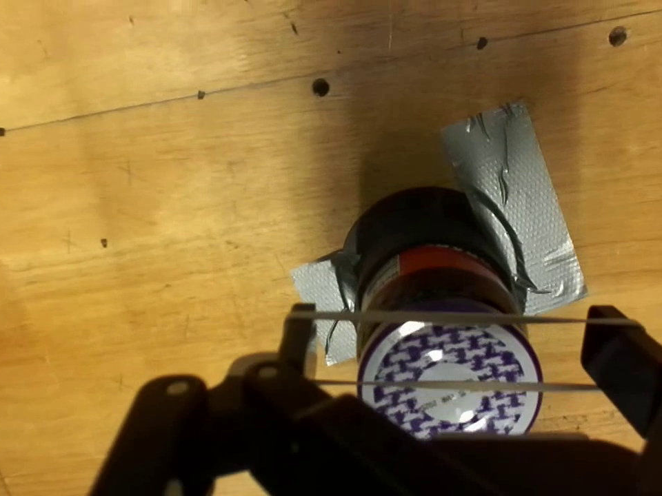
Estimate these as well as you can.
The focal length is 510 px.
the spot at pixel (x=406, y=162) camera depth	293 mm.
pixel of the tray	No tray in view.
lid (x, y)	(x=452, y=365)
